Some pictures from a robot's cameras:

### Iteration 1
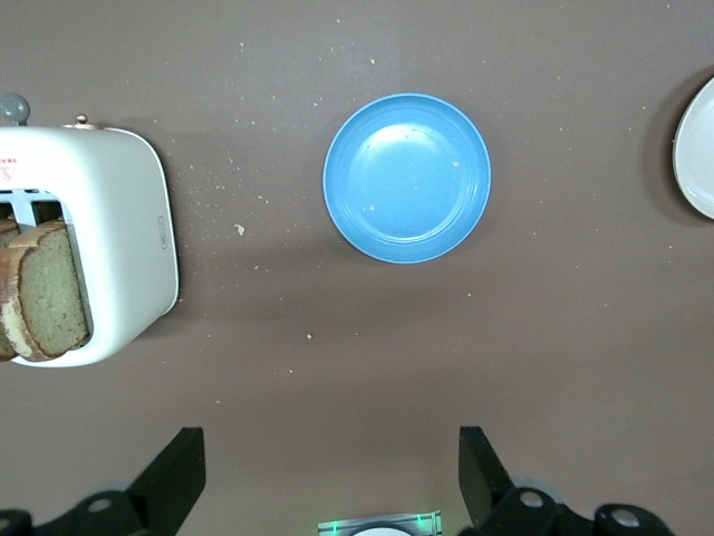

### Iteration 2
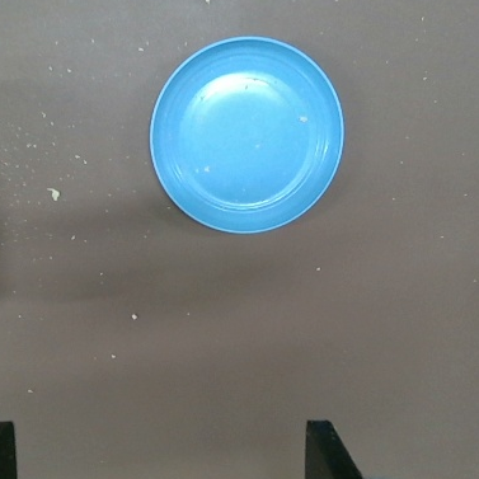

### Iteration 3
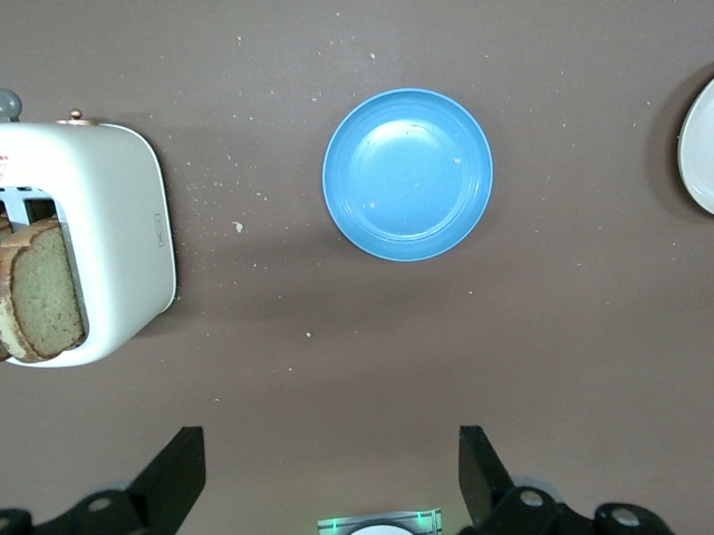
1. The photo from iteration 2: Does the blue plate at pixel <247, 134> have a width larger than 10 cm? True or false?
true
